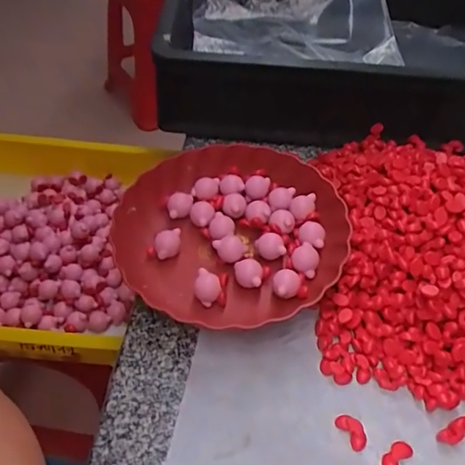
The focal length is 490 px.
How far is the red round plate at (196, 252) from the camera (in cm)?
53.6
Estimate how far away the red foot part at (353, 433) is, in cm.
42.2
